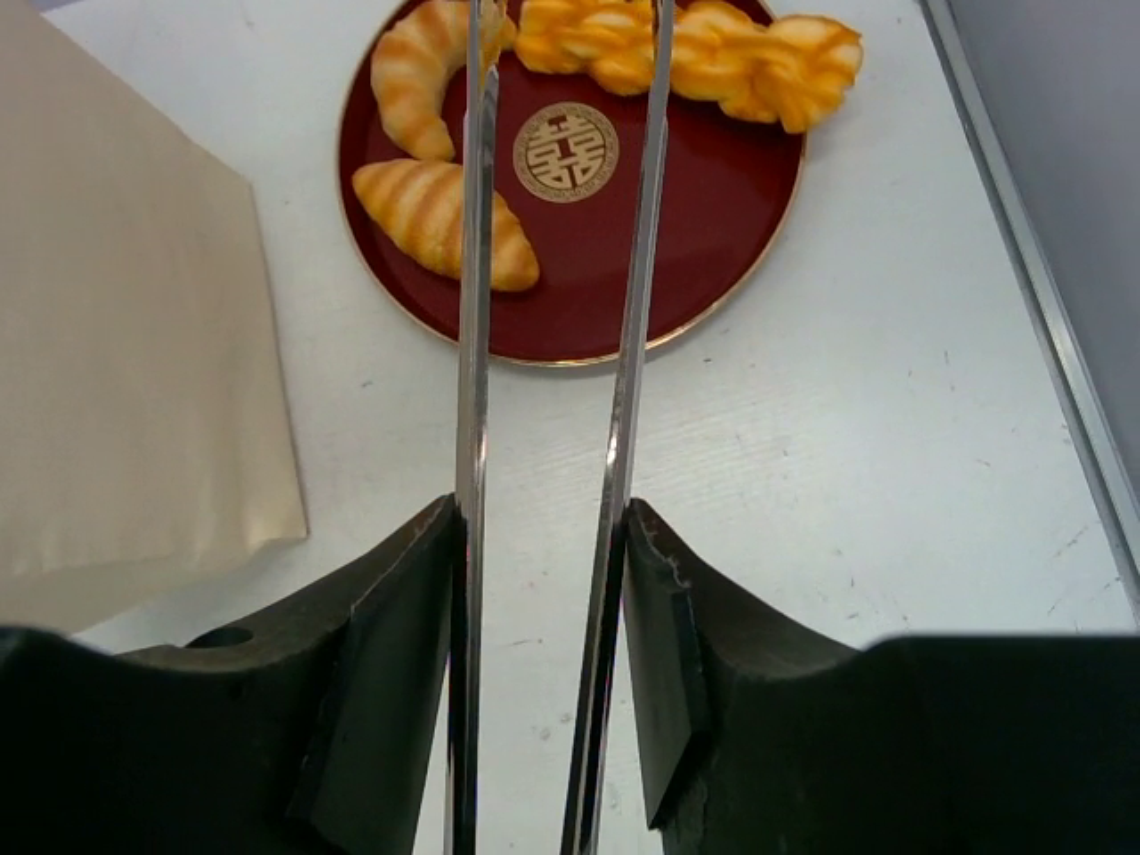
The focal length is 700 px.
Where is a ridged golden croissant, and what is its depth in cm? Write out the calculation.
Location: (421, 52)
Edges: (371, 76), (448, 80)
Span in pixels = √((448 - 371)² + (80 - 76)²) = 77 px
Real span ≈ 5.0 cm
Distance = focal length · real span / span in pixels = 700 · 5.0 / 77 = 45.5 cm
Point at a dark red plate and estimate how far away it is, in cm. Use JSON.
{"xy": [731, 170], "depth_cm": 44.4}
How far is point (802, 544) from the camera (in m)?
0.41
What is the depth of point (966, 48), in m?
0.44
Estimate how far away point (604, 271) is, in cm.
44.9
